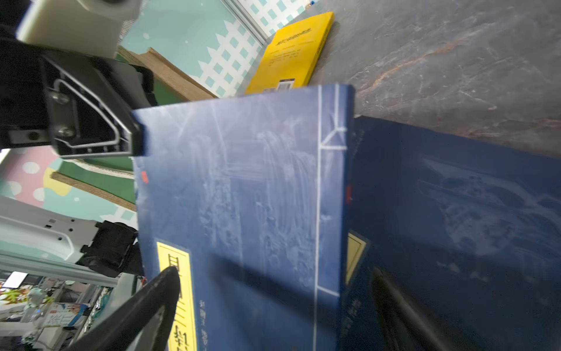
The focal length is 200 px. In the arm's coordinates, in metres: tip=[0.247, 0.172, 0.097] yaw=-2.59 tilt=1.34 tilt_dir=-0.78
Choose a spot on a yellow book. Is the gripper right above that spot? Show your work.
Yellow book: at (293, 51)
Spot straight below the gripper: (277, 281)
Offset right in the picture ≈ 0.006 m
Offset up in the picture ≈ 0.397 m
Picture right, in the arm's axes = (cos(yaw), sin(yaw)) = (cos(-2.59), sin(-2.59)) = (-0.852, -0.524)
Picture up, in the arm's axes = (-sin(yaw), cos(yaw)) = (0.524, -0.852)
Move = offset right × picture right + offset up × picture up = 0.006 × (-0.852, -0.524) + 0.397 × (0.524, -0.852) = (0.203, -0.341) m
Goal = tip + move = (0.247, 0.172) + (0.203, -0.341) = (0.450, -0.169) m
Distance to move = √(0.203² + (-0.341)²) = 0.397 m
Lined up (within 0.02 m)? 0.397 ≥ 0.02, so no
